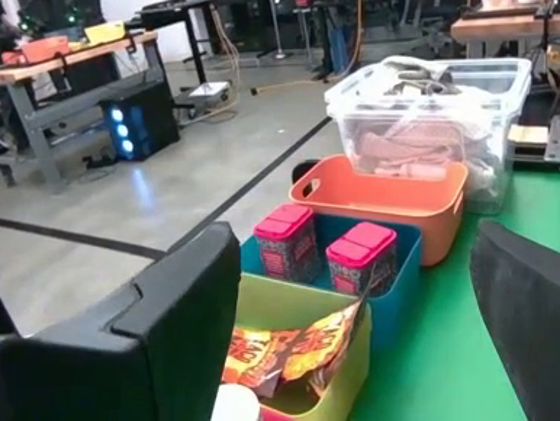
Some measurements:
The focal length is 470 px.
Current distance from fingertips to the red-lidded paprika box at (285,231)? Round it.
40 centimetres
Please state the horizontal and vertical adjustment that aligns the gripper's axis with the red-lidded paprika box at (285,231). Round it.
left by 4 centimetres, down by 19 centimetres
